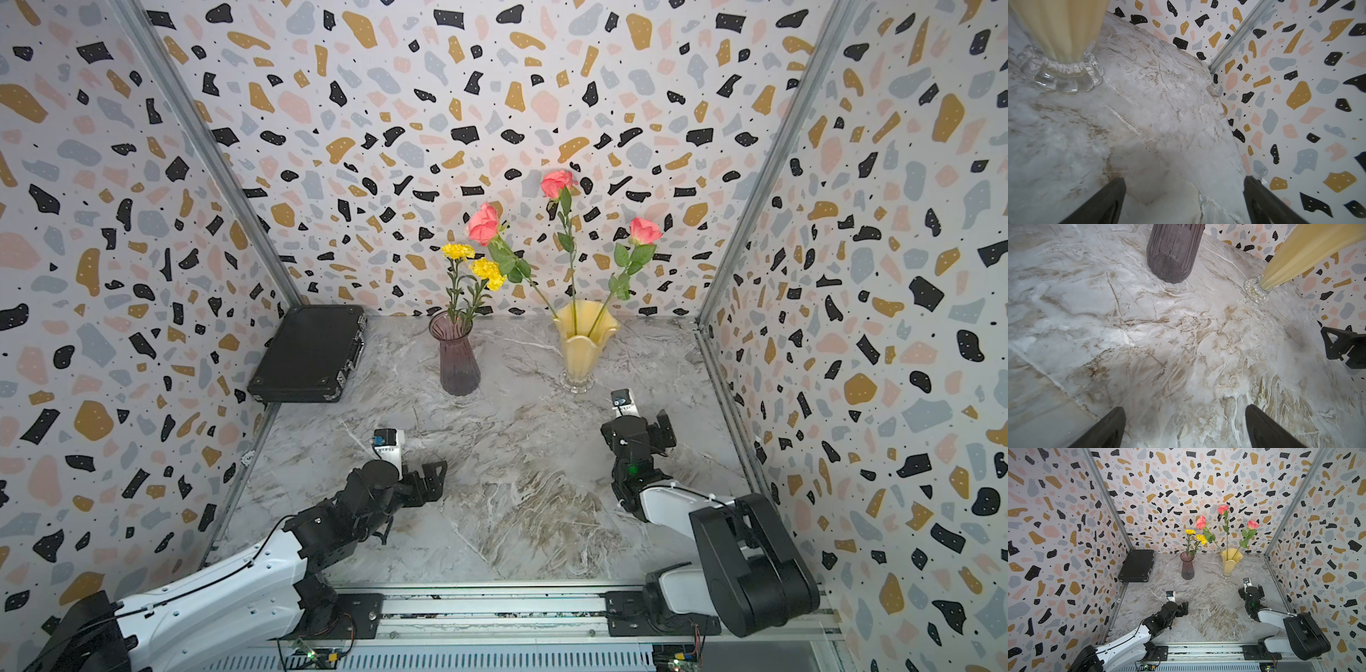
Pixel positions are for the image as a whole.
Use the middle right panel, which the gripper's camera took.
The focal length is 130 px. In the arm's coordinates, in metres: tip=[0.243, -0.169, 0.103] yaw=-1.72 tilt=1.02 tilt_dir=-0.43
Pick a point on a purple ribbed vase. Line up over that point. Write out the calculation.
Purple ribbed vase: at (1172, 253)
Going straight down, the gripper lands at: (1157, 412)
Offset right in the image: about -0.011 m, after correcting for the viewing angle (in raw pixels, the point is right of the landing spot)
Offset up in the image: about 0.239 m
Image right, in the arm's axes = (cos(yaw), sin(yaw)) = (cos(-1.72), sin(-1.72)) = (-0.149, -0.989)
Image up, in the arm's axes = (-sin(yaw), cos(yaw)) = (0.989, -0.149)
Move = offset right * image right + offset up * image up = -0.011 * (-0.149, -0.989) + 0.239 * (0.989, -0.149) = (0.238, -0.025) m
Target = tip + move = (0.243, -0.169) + (0.238, -0.025) = (0.481, -0.194) m
Distance to move = sqrt(0.238^2 + (-0.025)^2) = 0.239 m
Already lined up (within 0.02 m)? 0.239 >= 0.02, so no
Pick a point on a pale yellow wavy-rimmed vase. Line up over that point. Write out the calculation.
Pale yellow wavy-rimmed vase: at (1298, 257)
Going straight down, the gripper lands at: (1157, 412)
Offset right in the image: about 0.254 m
Offset up in the image: about 0.282 m
Image right, in the arm's axes = (cos(yaw), sin(yaw)) = (cos(-1.72), sin(-1.72)) = (-0.149, -0.989)
Image up, in the arm's axes = (-sin(yaw), cos(yaw)) = (0.989, -0.149)
Move = offset right * image right + offset up * image up = 0.254 * (-0.149, -0.989) + 0.282 * (0.989, -0.149) = (0.241, -0.293) m
Target = tip + move = (0.243, -0.169) + (0.241, -0.293) = (0.484, -0.462) m
Distance to move = sqrt(0.241^2 + (-0.293)^2) = 0.379 m
Already lined up (within 0.02 m)? 0.379 >= 0.02, so no
